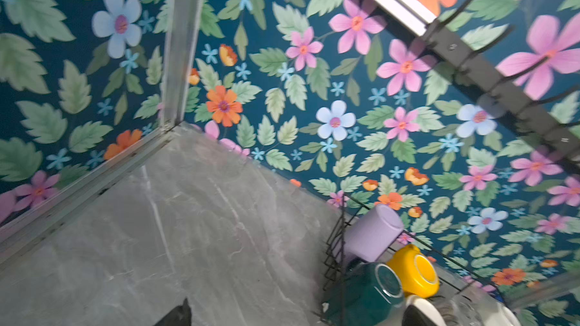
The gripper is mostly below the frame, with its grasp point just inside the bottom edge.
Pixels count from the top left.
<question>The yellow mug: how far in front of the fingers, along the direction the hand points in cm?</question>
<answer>22.5</answer>
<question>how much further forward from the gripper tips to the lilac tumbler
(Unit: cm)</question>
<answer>24.8</answer>
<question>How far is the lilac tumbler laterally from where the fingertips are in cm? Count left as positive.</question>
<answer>-13.7</answer>
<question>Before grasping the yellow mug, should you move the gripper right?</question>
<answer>Yes.</answer>
